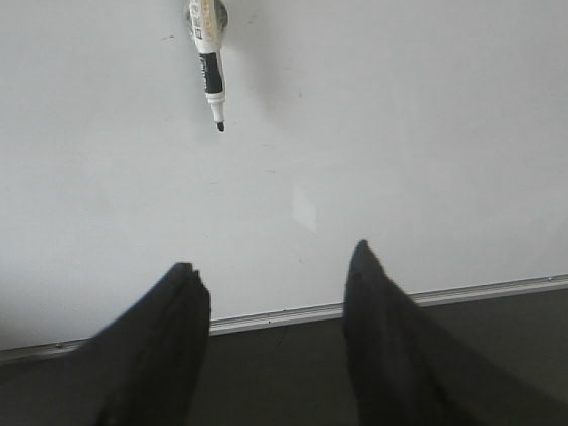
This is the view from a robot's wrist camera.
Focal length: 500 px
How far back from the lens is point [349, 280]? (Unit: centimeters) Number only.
11.8

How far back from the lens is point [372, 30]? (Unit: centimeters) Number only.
35.9

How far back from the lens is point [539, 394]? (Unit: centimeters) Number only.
7.1

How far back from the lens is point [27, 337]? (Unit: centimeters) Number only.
48.3

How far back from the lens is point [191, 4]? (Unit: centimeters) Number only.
31.0

